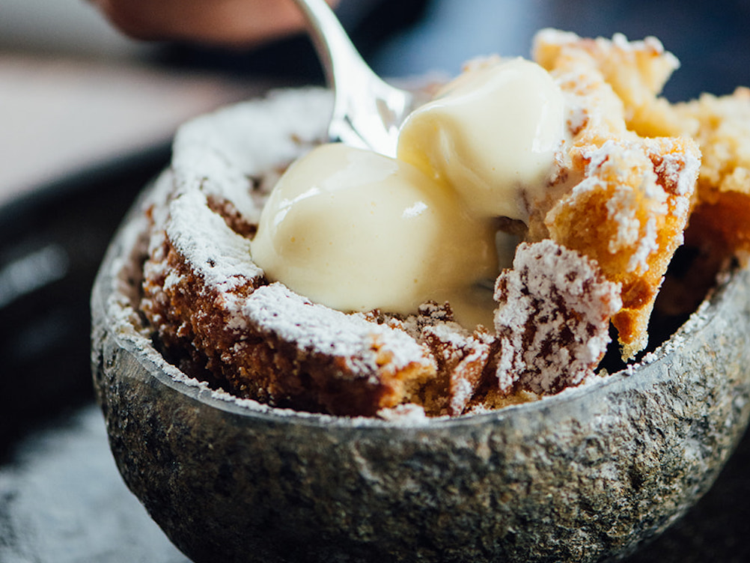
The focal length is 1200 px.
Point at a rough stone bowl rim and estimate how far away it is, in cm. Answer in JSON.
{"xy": [352, 422], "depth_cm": 19.2}
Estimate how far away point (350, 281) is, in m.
0.21
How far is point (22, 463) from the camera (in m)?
0.27
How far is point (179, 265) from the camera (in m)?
0.22
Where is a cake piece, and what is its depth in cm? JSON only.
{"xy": [727, 144], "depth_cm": 23.5}
